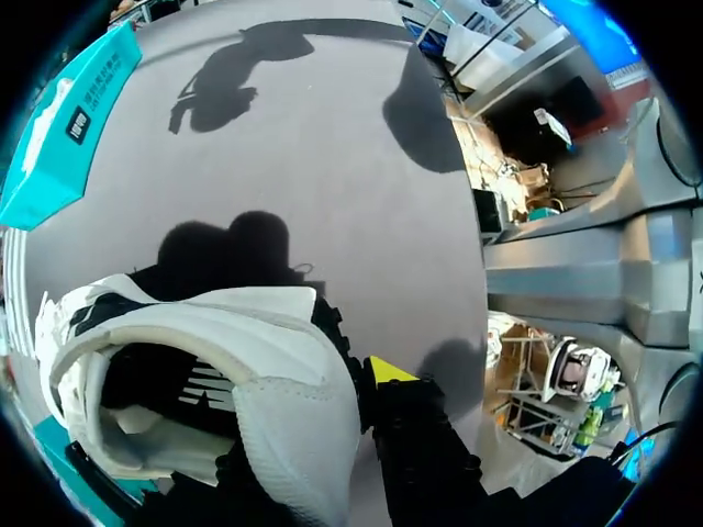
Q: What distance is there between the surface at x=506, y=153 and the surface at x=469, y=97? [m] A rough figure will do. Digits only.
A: 0.6
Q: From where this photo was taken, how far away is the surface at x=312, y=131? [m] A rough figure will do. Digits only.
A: 0.3
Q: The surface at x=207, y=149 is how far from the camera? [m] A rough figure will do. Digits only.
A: 0.2
